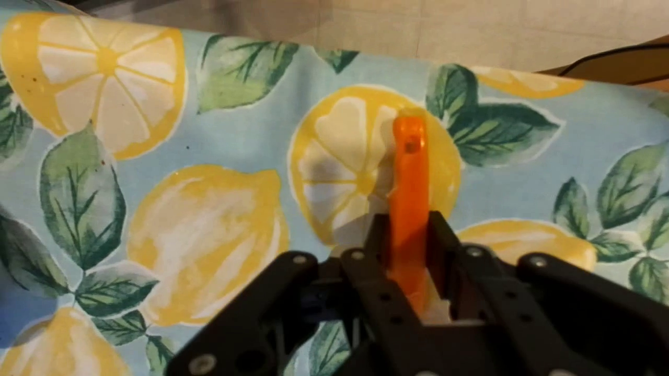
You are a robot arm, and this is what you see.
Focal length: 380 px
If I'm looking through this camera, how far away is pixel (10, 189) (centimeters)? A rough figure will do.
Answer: roughly 17 centimeters
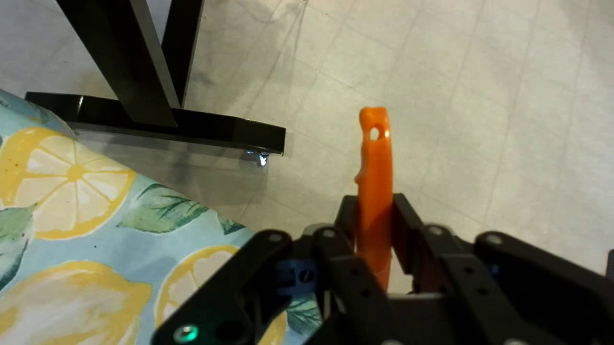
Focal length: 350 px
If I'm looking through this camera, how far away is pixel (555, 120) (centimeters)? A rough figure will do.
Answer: roughly 130 centimeters
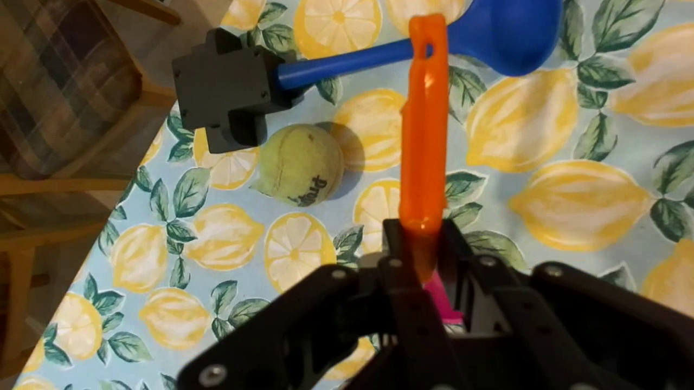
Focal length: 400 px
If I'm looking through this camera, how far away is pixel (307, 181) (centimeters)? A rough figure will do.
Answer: roughly 29 centimeters
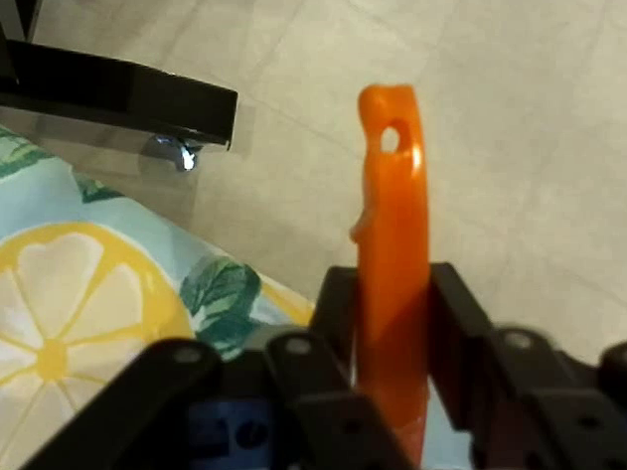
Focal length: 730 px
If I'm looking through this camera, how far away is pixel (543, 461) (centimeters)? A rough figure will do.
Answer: roughly 10 centimeters
